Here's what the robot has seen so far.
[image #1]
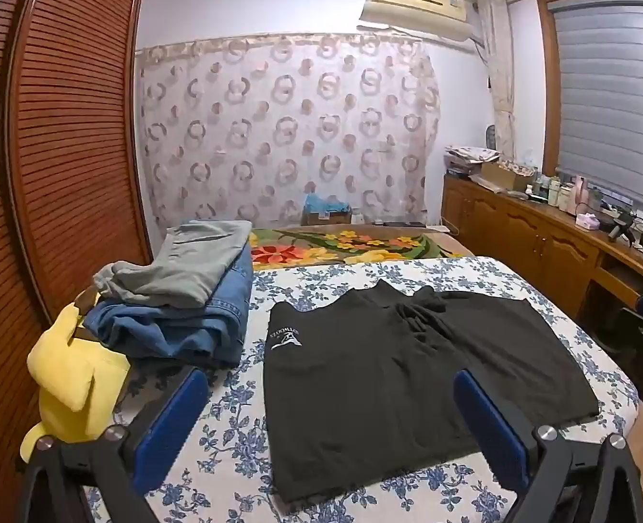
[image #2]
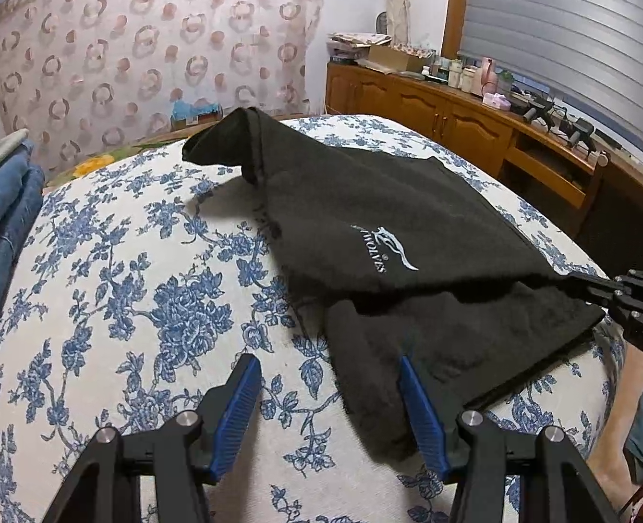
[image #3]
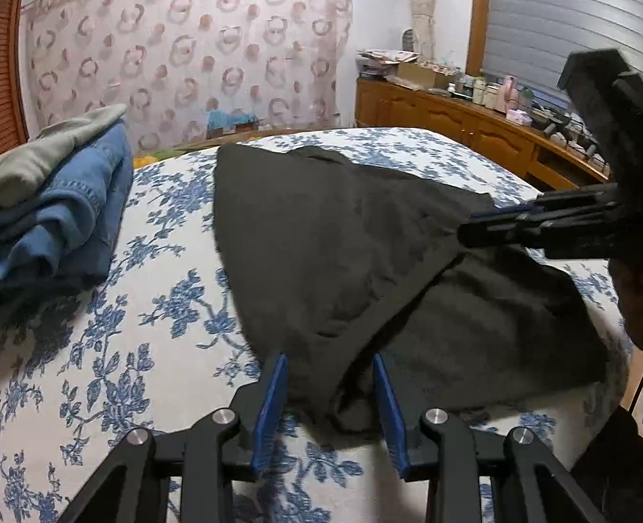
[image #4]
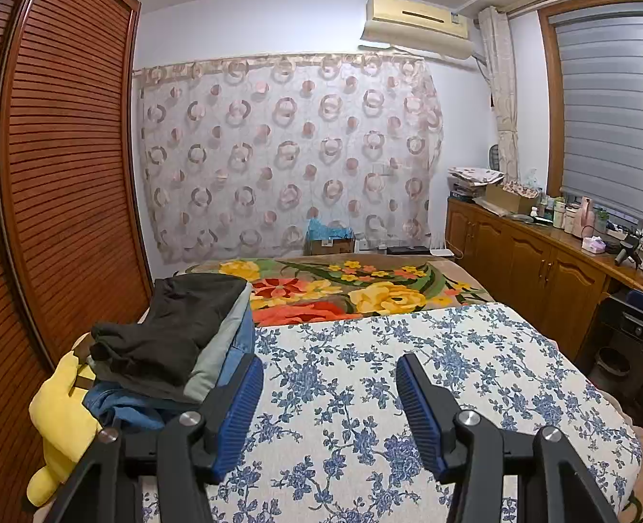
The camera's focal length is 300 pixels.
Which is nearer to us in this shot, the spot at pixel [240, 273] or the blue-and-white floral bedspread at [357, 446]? the blue-and-white floral bedspread at [357, 446]
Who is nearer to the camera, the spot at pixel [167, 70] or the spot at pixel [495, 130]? the spot at pixel [167, 70]
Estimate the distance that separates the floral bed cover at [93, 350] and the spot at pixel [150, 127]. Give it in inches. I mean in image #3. 79.4 in
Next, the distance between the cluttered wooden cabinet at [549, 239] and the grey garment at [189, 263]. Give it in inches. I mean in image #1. 63.6 in
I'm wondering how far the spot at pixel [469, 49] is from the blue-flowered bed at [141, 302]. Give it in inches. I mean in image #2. 81.1 in
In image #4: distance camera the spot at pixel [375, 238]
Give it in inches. 88.9 in
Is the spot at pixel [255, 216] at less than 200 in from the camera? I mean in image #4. yes
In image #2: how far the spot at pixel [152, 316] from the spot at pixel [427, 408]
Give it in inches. 5.7 in
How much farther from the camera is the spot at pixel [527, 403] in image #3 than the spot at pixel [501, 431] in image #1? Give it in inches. 2.2 in
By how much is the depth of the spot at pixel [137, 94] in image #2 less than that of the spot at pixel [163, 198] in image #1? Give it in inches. 24.3 in
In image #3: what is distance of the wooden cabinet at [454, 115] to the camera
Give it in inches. 53.4 in
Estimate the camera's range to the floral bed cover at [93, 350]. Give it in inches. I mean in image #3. 5.4 in
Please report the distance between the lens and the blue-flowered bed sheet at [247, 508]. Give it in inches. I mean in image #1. 6.5 in
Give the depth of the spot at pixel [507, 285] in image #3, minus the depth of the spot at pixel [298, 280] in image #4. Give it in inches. -45.2 in
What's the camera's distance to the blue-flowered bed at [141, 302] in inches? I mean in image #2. 6.0 in
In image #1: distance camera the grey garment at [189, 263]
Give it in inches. 12.1 in
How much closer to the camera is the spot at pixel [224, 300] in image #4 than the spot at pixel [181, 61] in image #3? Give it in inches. 41.2 in
